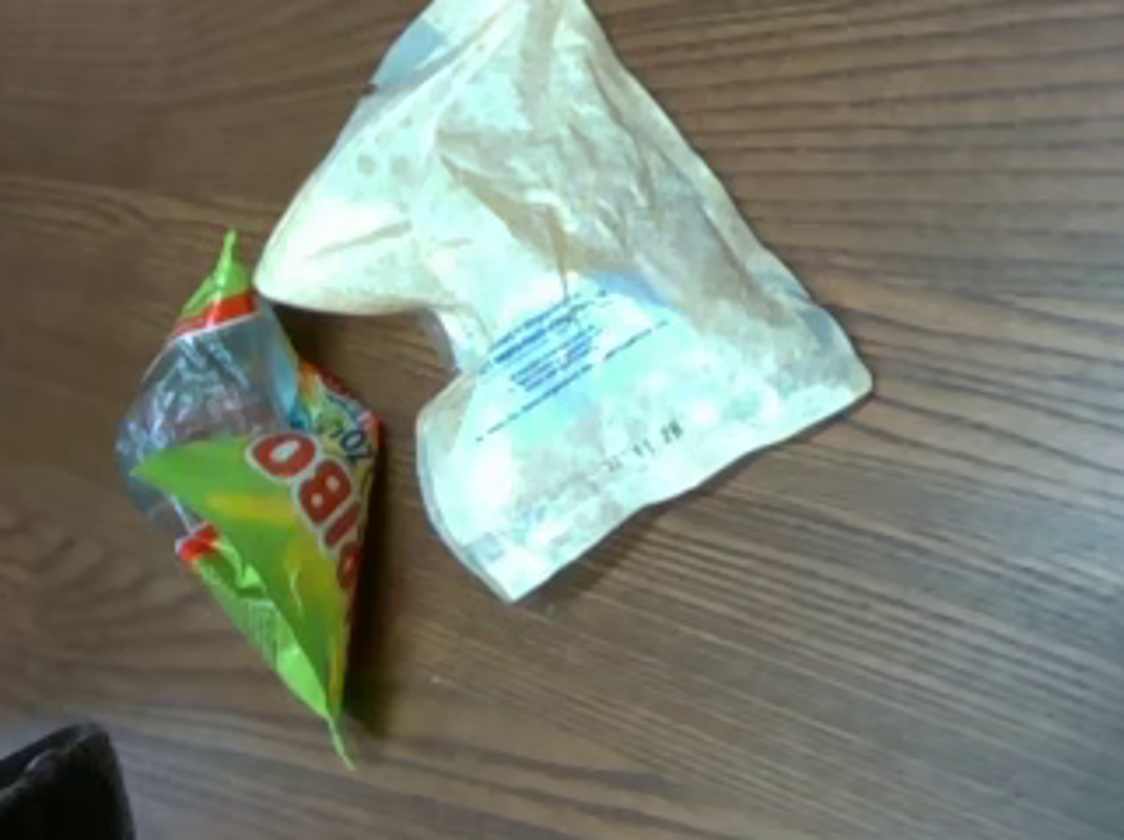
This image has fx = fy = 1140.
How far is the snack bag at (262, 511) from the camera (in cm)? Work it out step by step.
Actual size ≈ 8.2 cm
Edges: (194, 566), (376, 423)
Size in pixels = √((376 - 194)² + (566 - 423)²) = 231 px
Distance from the camera = focal length × actual size / size in pixels = 1140 × 8.2 / 231 = 40.5 cm
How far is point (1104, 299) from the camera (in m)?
0.303
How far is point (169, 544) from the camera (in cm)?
48.3
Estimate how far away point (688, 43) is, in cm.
38.0
